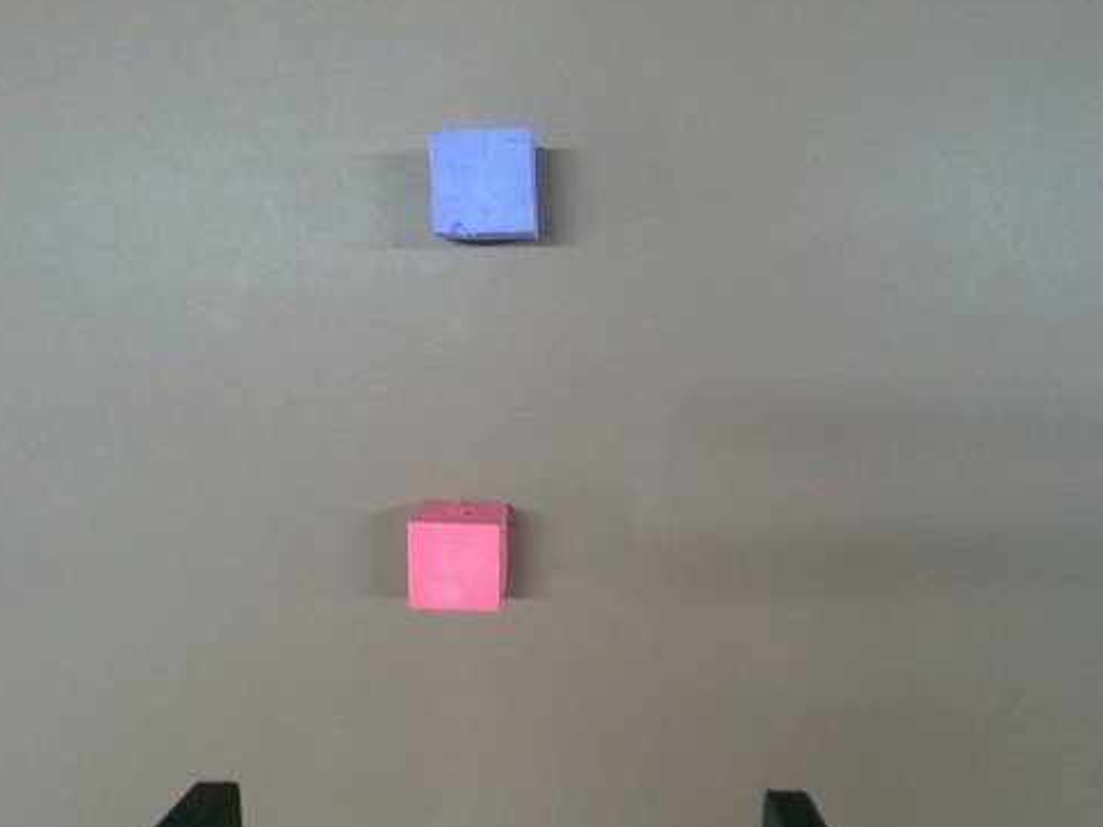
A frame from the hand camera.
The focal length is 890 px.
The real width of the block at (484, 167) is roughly 6 cm.
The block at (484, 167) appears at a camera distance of 52 cm.
